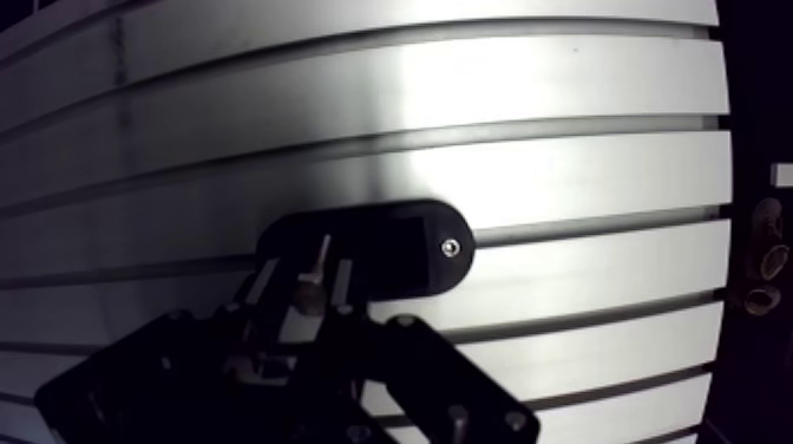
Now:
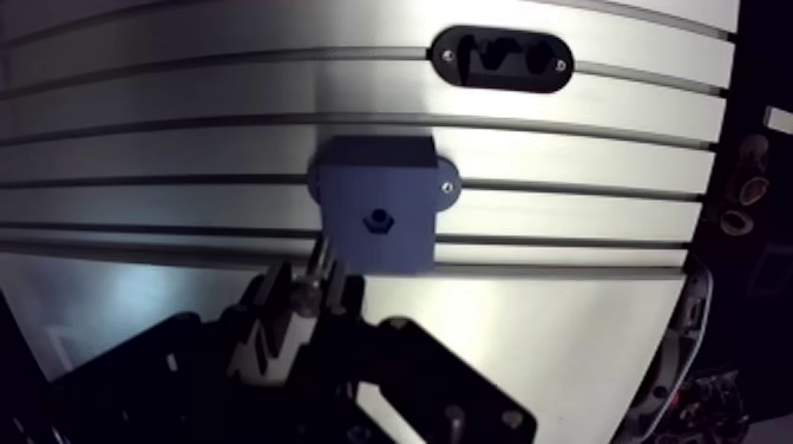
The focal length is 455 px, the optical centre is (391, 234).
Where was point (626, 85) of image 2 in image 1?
[568, 248]
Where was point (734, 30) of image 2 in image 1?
[726, 109]
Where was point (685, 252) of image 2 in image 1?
[693, 437]
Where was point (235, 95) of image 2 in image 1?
[71, 321]
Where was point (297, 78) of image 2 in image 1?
[122, 303]
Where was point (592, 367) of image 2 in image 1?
out of view
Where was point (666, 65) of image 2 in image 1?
[630, 198]
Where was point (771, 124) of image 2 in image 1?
[779, 182]
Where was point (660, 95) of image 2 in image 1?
[627, 246]
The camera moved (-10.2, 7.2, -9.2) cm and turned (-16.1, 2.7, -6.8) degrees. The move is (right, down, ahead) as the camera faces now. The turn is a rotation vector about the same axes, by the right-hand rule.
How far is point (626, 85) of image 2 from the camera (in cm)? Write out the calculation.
Same point in image 1: (568, 248)
Lens distortion: too large to triangulate
Depth by eye ≈ 30.4 cm
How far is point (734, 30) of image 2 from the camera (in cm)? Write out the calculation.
Same point in image 1: (726, 109)
Lens distortion: too large to triangulate
Depth by eye ≈ 26.8 cm
